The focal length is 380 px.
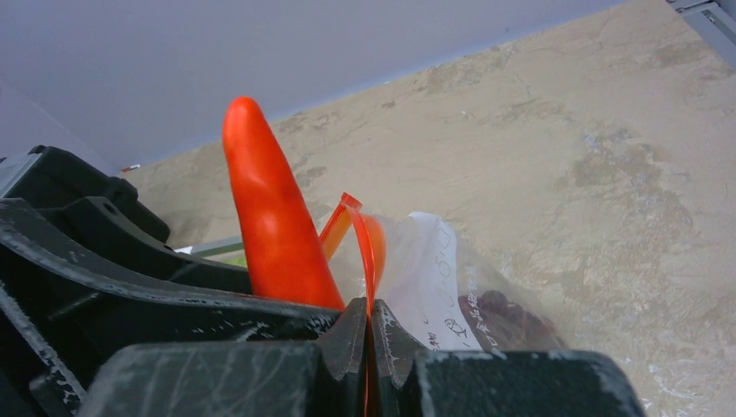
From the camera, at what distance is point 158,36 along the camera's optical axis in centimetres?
64.1

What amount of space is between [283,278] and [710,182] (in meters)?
0.398

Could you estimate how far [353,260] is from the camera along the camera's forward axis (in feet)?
1.484

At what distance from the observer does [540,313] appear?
0.331 meters

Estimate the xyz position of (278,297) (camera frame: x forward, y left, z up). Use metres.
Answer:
(0.148, 0.038, -0.033)

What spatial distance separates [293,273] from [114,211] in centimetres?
9.3

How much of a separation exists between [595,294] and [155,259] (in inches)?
13.08

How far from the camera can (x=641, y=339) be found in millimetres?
291

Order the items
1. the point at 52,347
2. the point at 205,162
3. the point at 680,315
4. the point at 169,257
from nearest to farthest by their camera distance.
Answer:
1. the point at 52,347
2. the point at 169,257
3. the point at 680,315
4. the point at 205,162

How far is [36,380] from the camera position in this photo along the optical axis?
10.6cm

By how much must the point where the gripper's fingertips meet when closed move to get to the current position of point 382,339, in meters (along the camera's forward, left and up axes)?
(-0.051, -0.004, 0.004)

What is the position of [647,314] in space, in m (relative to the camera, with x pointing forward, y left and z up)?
(0.300, -0.219, -0.081)

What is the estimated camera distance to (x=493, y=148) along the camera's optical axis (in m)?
0.471

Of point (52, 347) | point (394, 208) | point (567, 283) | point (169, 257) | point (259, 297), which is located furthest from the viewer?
point (394, 208)

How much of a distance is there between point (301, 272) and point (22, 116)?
94.4cm

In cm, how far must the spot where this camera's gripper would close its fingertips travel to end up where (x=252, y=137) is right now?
8.4

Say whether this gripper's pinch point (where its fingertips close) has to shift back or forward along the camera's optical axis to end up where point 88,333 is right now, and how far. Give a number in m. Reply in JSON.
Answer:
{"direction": "back", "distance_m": 0.030}

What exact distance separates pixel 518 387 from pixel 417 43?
0.666 meters

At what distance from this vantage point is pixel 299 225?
0.156m

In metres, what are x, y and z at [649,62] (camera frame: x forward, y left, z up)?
(0.452, -0.334, 0.183)

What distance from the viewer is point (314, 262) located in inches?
6.13

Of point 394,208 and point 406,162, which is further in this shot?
point 406,162

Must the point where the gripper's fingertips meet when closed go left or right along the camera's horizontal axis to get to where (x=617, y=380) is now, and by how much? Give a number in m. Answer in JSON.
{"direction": "right", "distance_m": 0.023}

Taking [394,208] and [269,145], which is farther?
[394,208]

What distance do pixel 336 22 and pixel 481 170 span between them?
35.1cm

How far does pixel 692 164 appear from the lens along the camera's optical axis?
35.8 centimetres

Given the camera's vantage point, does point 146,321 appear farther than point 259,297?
No
